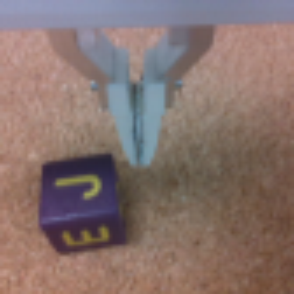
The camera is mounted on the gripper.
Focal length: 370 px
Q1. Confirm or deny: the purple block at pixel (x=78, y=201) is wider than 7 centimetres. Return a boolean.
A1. False

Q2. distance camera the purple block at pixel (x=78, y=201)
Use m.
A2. 0.16 metres, roughly.

